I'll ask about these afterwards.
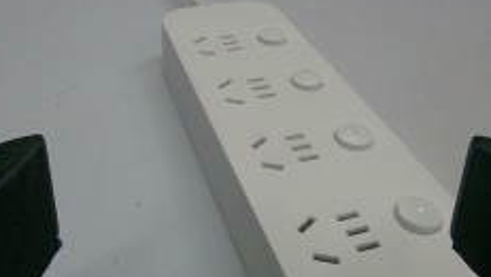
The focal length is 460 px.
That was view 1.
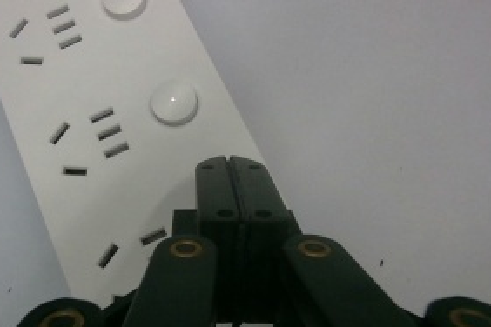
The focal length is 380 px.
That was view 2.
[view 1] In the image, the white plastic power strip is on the right.
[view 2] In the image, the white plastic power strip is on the left.
